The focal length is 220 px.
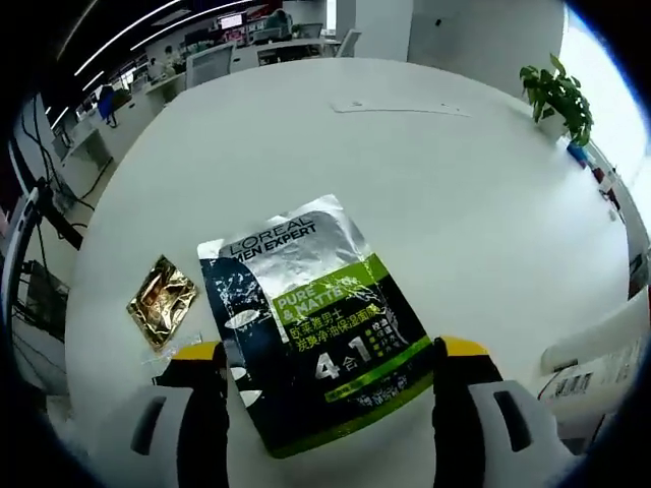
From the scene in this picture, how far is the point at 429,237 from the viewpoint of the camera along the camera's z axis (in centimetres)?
15.8

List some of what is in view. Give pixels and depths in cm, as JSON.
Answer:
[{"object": "crinkled gold foil packet", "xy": [161, 301], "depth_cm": 12.7}, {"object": "glossy foil sachet", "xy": [315, 320], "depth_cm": 12.2}, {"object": "matt white table", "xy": [407, 183], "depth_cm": 19.0}]

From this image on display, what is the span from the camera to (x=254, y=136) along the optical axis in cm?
24.4

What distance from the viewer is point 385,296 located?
5.10 inches

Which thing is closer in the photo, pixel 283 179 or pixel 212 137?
pixel 283 179

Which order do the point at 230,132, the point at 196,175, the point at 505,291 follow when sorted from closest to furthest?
the point at 505,291 < the point at 196,175 < the point at 230,132

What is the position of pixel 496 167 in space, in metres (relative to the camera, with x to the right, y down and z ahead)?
(0.235, -0.107, 0.221)

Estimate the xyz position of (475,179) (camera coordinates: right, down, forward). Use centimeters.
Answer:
(16.9, -7.5, 20.1)

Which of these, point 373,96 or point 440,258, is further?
point 373,96

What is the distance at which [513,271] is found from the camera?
0.454 ft

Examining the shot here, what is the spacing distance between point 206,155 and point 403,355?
297mm

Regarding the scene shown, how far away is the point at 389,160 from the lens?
0.210 meters

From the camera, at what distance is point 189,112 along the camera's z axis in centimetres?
34.8

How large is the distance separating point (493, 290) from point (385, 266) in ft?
0.314

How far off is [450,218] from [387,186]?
0.065m

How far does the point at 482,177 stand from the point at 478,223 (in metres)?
0.085

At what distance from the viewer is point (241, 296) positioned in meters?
0.130

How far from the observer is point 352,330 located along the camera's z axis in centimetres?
11.9
